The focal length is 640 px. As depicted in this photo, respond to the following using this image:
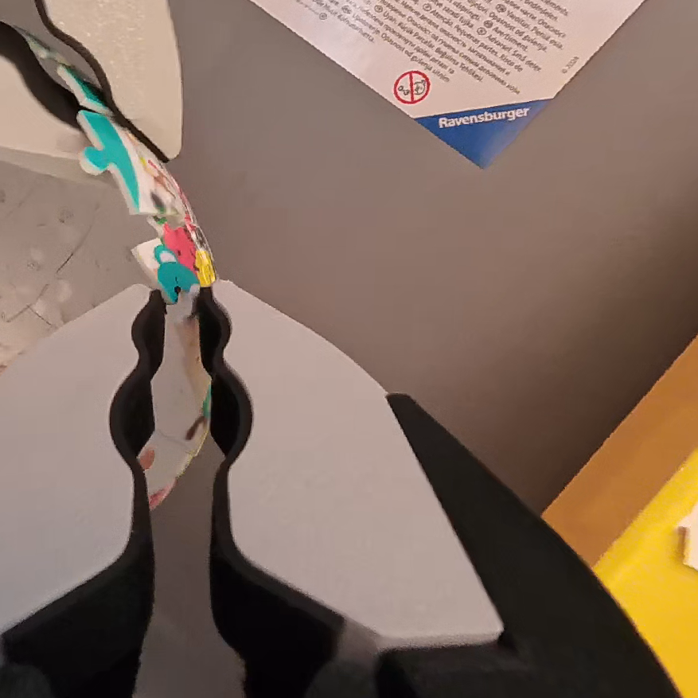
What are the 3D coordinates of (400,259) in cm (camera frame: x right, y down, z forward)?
(1.4, -3.1, 22.8)

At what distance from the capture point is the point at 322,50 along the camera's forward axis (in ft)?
0.777

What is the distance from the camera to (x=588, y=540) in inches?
5.49

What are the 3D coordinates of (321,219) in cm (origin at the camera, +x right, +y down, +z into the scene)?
(-1.3, -4.6, 23.1)

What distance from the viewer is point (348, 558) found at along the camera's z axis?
0.075 meters

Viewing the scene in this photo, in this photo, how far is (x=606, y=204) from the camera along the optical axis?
22.9cm

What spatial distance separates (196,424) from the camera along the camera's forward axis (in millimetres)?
151

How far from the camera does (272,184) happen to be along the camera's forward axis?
232 millimetres

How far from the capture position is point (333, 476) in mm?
85

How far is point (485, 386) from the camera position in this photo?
224mm

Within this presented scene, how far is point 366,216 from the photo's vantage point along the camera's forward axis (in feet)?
0.756
